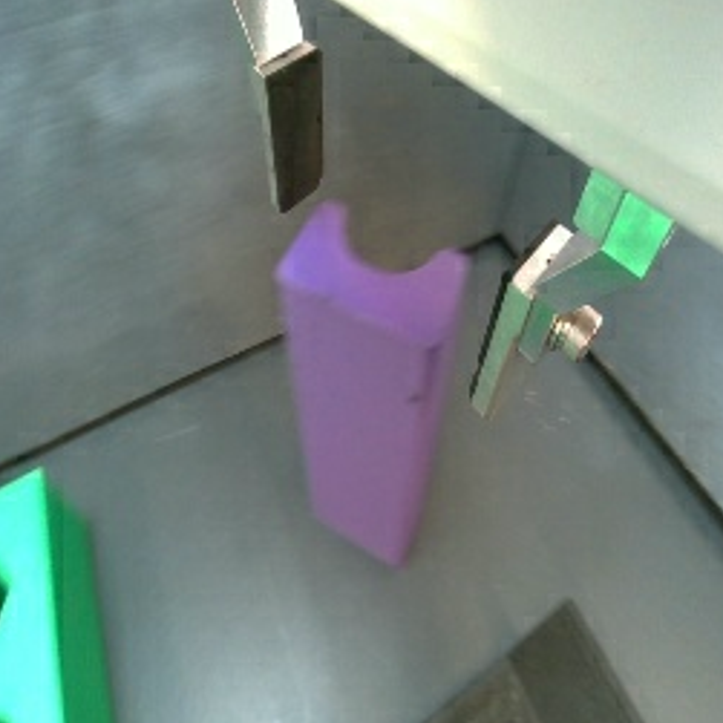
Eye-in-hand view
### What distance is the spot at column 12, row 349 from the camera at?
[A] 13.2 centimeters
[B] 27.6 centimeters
[B] 27.6 centimeters

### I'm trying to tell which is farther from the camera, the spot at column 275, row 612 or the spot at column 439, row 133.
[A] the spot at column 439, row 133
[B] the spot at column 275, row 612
[A] the spot at column 439, row 133

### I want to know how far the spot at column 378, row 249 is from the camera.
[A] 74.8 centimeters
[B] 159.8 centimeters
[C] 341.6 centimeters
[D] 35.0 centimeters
[D] 35.0 centimeters

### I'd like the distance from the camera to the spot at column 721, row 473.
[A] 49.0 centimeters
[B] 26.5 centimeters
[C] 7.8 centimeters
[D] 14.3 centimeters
[B] 26.5 centimeters

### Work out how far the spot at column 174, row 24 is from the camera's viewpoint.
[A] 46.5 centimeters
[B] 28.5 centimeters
[B] 28.5 centimeters

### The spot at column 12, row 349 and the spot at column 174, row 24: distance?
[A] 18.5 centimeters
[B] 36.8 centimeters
[A] 18.5 centimeters

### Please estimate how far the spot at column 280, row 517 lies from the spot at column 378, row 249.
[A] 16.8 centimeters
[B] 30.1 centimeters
[A] 16.8 centimeters

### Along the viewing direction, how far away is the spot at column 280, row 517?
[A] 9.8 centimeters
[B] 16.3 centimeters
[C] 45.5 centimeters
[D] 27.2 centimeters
[D] 27.2 centimeters

